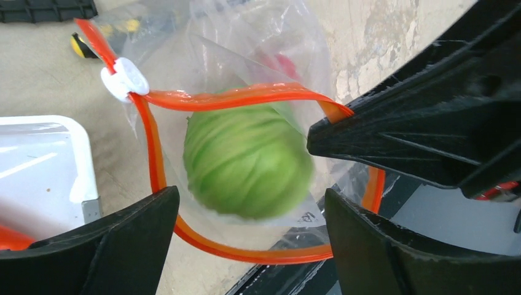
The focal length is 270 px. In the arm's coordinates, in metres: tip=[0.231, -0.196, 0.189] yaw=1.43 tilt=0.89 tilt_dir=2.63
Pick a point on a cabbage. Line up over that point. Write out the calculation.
Cabbage: at (246, 160)
Spot straight below the gripper: (246, 190)
Gap right in the picture ≈ -0.001 m
Gap up in the picture ≈ 0.018 m
Picture right, in the arm's axes = (cos(yaw), sin(yaw)) = (cos(1.43), sin(1.43)) = (0.140, 0.990)
Picture up, in the arm's axes = (-sin(yaw), cos(yaw)) = (-0.990, 0.140)
Move = gap right · picture right + gap up · picture up = -0.001 · (0.140, 0.990) + 0.018 · (-0.990, 0.140) = (-0.018, 0.002) m
Target = tip + move = (0.231, -0.196) + (-0.018, 0.002) = (0.213, -0.194) m
Distance to move = √((-0.018)² + 0.002²) = 0.018 m
Lined up already (within 0.02 m)? 0.018 < 0.02, so yes
